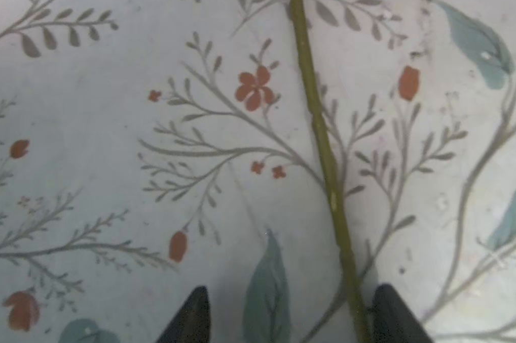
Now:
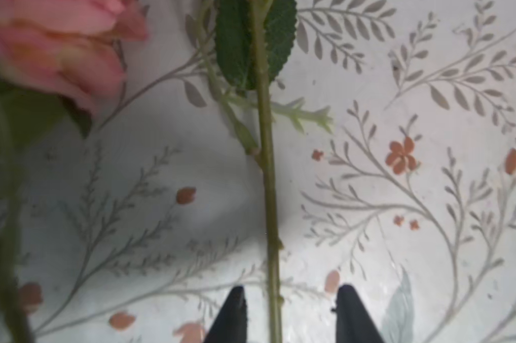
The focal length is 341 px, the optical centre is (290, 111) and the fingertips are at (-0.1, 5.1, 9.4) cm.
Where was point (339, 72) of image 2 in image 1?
[175, 4]
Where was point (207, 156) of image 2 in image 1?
[40, 106]
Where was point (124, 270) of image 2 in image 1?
out of view
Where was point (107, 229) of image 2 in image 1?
out of view
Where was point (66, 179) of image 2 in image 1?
out of view
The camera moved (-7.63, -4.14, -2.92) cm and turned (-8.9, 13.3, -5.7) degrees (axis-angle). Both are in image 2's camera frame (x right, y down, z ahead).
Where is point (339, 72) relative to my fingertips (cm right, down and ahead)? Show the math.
In image 1: (175, 4)
Lens distortion: small
Corrected for the turn = (175, 4) rotated by (8.9, -13.3, 5.7) degrees = (82, -93)
Shift in x = 82 - 339 = -257 px
Pixels from centre = 82 - 290 = -208 px
Depth = (focal length · move right - pixels from centre · move ahead) / shift = (341 · (-7.63) - (-208) · (-2.92)) / (-257) = (-2601.83 - 607.36) / (-257) = -3209.19 / (-257) = 12.5 cm
Right of the camera = (x - centre x) · depth / focal length = (339 - 290) · 12.5 / 341 = 1.8 cm
Down from the camera = (y - centre y) · depth / focal length = (72 - 111) · 12.5 / 341 = -1.4 cm
From the fingertips = (right, down, depth) - fingertips = (1.8, -1.4, 12.5) - (-0.1, 5.1, 9.4) = (1.9, -6.5, 3.1) cm
If I closed now, would that point be between the fingertips? no
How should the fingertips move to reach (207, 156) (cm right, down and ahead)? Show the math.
In image 1: (40, 106)
Lens distortion: small
Corrected for the turn = (40, 106) rotated by (8.9, -13.3, 5.7) degrees = (-113, 8)
Shift in x = -113 - 207 = -320 px
Pixels from centre = -113 - 290 = -403 px
Depth = (focal length · move right - pixels from centre · move ahead) / shift = (341 · (-7.63) - (-403) · (-2.92)) / (-320) = (-2601.83 - 1176.76) / (-320) = -3778.59 / (-320) = 11.8 cm
Right of the camera = (x - centre x) · depth / focal length = (207 - 290) · 11.8 / 341 = -2.9 cm
Down from the camera = (y - centre y) · depth / focal length = (156 - 111) · 11.8 / 341 = 1.6 cm
From the fingertips = (right, down, depth) - fingertips = (-2.9, 1.6, 11.8) - (-0.1, 5.1, 9.4) = (-2.8, -3.5, 2.4) cm
If I closed now, would that point be between the fingertips? no
